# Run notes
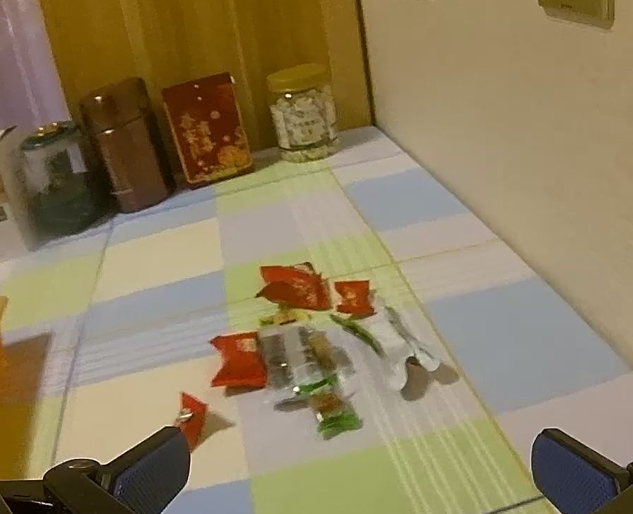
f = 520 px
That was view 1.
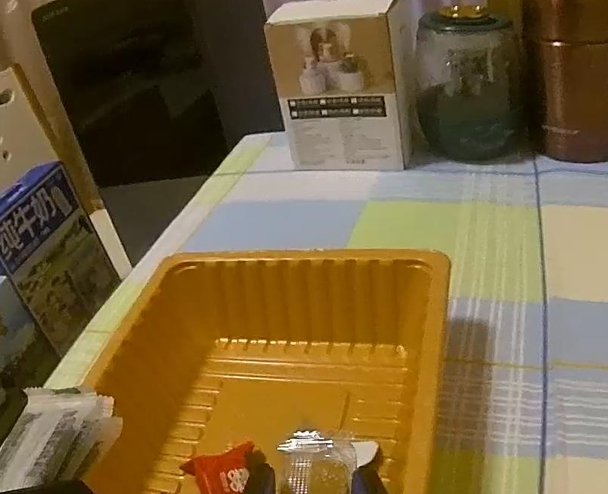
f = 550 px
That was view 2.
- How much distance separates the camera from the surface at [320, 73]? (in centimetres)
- 58.7cm
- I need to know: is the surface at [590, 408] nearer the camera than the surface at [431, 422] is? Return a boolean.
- false
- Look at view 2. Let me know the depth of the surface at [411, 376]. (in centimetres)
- 34.9cm
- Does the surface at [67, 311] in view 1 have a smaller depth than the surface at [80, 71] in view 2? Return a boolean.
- true
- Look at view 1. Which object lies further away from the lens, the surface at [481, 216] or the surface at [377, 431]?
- the surface at [481, 216]
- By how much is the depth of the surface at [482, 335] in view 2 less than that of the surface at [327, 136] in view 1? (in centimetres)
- 42.8cm
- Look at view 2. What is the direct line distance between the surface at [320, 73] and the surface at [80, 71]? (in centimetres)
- 52.6cm
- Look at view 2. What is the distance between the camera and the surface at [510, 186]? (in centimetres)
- 55.8cm
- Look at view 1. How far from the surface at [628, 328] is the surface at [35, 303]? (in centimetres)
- 66.8cm
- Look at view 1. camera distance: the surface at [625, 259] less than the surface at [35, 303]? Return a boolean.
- true
